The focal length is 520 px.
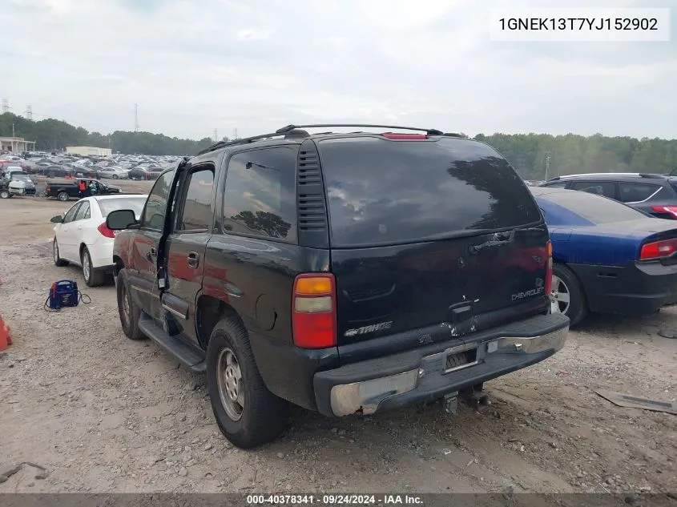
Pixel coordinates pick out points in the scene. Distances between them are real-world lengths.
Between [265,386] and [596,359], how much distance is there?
342 cm

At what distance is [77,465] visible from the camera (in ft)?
10.9

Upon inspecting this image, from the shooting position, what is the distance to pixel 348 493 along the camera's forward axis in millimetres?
2939

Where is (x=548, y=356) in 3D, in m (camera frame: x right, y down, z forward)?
(1.40, 0.69, 3.45)

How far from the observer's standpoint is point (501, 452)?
330 cm

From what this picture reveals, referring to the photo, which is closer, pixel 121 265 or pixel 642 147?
pixel 121 265

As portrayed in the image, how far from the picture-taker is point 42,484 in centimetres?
312

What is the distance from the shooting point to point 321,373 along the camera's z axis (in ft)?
8.75

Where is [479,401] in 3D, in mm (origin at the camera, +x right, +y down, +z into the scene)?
(1050, 1103, 3842)

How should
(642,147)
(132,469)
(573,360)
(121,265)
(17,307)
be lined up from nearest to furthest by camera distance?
(132,469) → (573,360) → (121,265) → (17,307) → (642,147)

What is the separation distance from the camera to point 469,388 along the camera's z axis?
3764mm

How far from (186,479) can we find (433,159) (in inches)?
97.1

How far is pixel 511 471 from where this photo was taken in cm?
310

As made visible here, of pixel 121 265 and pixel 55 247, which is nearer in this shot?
pixel 121 265

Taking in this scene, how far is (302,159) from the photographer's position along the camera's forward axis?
115 inches

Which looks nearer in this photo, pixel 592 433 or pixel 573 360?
pixel 592 433

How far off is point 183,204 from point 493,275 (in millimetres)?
2516

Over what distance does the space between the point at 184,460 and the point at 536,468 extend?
2208 mm

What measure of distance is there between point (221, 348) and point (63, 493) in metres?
1.22

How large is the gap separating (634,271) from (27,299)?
804 centimetres

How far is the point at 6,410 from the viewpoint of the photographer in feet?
13.6

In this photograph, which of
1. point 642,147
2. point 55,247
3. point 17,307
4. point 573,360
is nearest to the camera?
point 573,360

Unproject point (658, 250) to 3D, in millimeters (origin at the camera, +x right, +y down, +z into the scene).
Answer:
(3259, -33, 5262)
